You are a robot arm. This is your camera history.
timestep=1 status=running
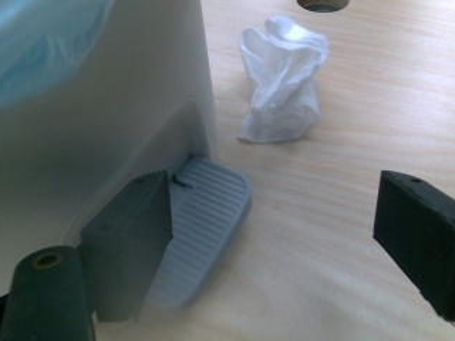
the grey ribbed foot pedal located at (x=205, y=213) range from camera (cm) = 14.0
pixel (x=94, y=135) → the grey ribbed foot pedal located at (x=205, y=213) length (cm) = 5.6
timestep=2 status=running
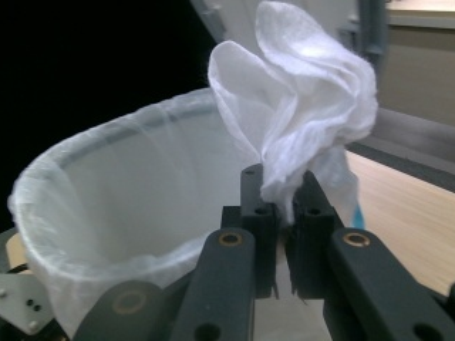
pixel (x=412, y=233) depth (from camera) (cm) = 42.6
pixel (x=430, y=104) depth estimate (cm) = 161.3
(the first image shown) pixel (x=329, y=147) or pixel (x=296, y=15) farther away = pixel (x=296, y=15)
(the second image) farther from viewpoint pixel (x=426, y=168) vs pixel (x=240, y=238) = pixel (x=426, y=168)
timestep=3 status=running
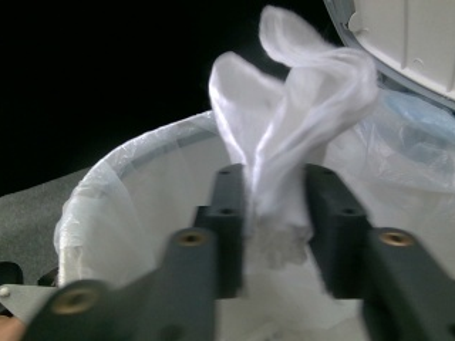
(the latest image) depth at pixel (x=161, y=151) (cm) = 22.0
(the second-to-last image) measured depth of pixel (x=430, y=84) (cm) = 156.6
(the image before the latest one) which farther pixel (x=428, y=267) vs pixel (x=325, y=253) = pixel (x=428, y=267)
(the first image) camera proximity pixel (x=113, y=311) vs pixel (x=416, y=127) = pixel (x=113, y=311)
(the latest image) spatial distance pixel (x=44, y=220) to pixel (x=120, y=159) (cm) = 150.3
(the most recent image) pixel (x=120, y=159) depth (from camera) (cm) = 20.1
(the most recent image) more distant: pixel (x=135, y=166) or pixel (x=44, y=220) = pixel (x=44, y=220)
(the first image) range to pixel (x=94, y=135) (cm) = 11.0
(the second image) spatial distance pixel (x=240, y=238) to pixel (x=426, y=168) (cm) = 197.4
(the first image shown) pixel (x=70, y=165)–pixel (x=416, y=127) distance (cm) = 19.4
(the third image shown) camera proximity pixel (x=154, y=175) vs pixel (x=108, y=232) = pixel (x=108, y=232)
